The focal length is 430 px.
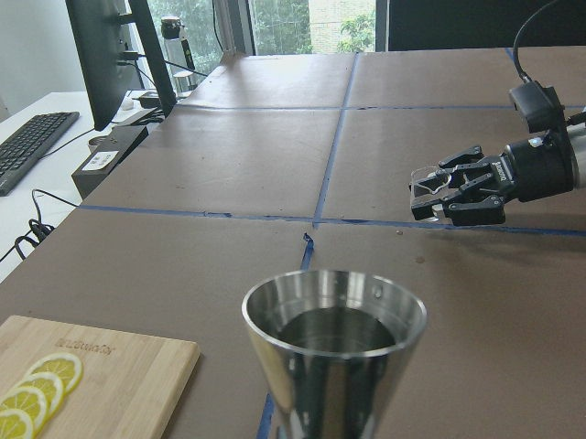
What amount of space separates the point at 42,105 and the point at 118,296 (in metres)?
1.183

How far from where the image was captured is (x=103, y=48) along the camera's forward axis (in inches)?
34.24

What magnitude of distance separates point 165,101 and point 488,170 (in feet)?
2.756

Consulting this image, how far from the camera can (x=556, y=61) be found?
103.1cm

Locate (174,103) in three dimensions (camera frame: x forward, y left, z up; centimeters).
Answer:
(110.7, 30.9, 30.7)

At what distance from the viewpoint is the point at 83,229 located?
2.135 ft

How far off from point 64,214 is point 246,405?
0.656m

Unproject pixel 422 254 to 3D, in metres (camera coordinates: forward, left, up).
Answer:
(0.539, -0.163, -0.042)

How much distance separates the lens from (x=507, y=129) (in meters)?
0.782

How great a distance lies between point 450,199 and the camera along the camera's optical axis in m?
0.517

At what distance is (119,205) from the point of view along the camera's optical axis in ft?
2.277

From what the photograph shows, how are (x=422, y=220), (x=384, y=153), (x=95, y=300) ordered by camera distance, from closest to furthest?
(x=95, y=300), (x=422, y=220), (x=384, y=153)

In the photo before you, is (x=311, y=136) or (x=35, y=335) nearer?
(x=35, y=335)

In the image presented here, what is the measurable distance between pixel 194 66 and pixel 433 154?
848mm

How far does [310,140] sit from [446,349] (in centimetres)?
49.9

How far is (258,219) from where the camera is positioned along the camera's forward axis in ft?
2.065

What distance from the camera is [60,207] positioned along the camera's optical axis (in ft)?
2.918

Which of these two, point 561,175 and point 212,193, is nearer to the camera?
point 561,175

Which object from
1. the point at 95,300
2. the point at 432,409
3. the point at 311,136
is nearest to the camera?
the point at 432,409

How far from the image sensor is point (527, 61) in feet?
3.448

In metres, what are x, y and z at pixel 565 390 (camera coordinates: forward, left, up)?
(0.381, -0.245, -0.153)

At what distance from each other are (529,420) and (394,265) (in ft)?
0.709

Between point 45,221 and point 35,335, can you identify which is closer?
point 35,335
